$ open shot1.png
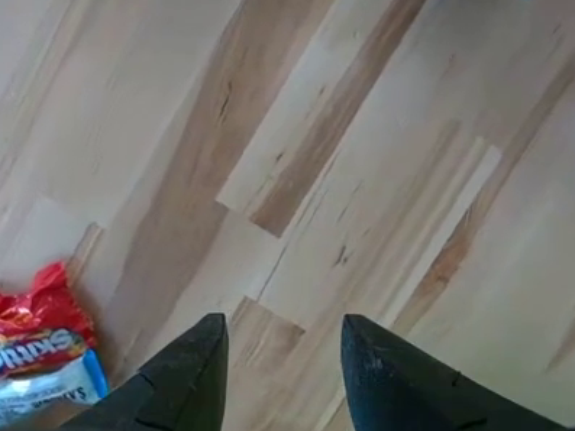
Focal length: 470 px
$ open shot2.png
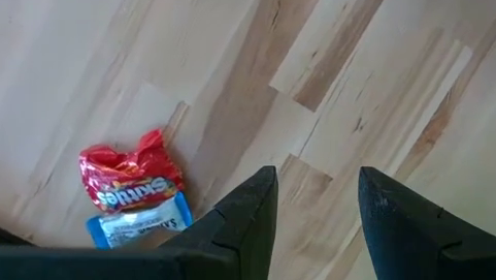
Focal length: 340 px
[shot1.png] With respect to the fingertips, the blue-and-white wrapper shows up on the left side of the frame.
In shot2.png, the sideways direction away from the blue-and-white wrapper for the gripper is right.
